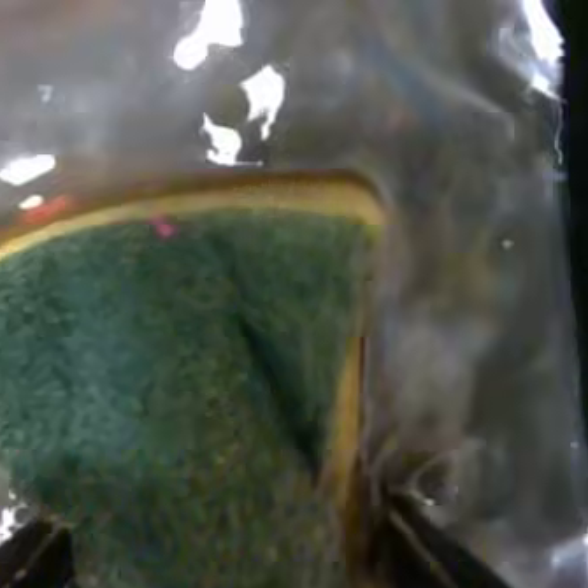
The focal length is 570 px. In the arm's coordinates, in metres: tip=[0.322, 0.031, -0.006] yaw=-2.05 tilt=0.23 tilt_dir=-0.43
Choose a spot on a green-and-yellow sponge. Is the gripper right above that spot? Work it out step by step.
Green-and-yellow sponge: pixel (179, 387)
Spot straight below the gripper: (227, 522)
Offset right in the picture ~ -0.007 m
Offset up in the picture ~ 0.028 m
Picture right, in the arm's axes = (cos(yaw), sin(yaw)) = (cos(-2.05), sin(-2.05)) = (-0.461, -0.887)
Picture up, in the arm's axes = (-sin(yaw), cos(yaw)) = (0.887, -0.461)
Move = offset right * picture right + offset up * picture up = -0.007 * (-0.461, -0.887) + 0.028 * (0.887, -0.461) = (0.028, -0.007) m
Target = tip + move = (0.322, 0.031) + (0.028, -0.007) = (0.350, 0.024) m
Distance to move = sqrt(0.028**2 + (-0.007)**2) = 0.029 m
Lined up (within 0.02 m)? 0.029 >= 0.02, so no
